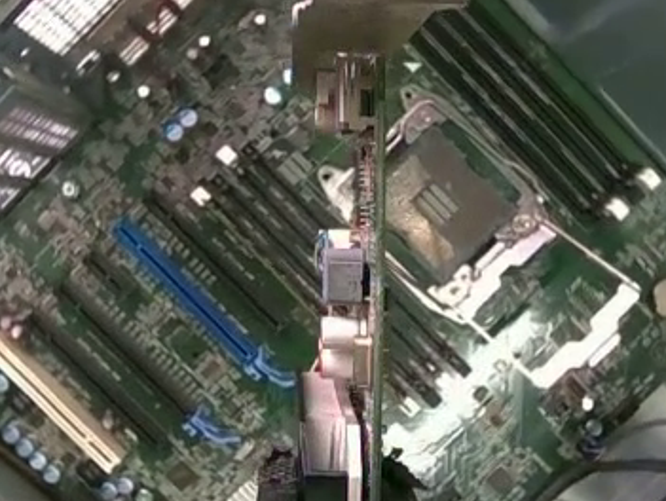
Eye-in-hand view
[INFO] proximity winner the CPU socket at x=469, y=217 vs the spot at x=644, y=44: The spot at x=644, y=44.
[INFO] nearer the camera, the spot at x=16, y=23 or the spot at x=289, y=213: The spot at x=16, y=23.
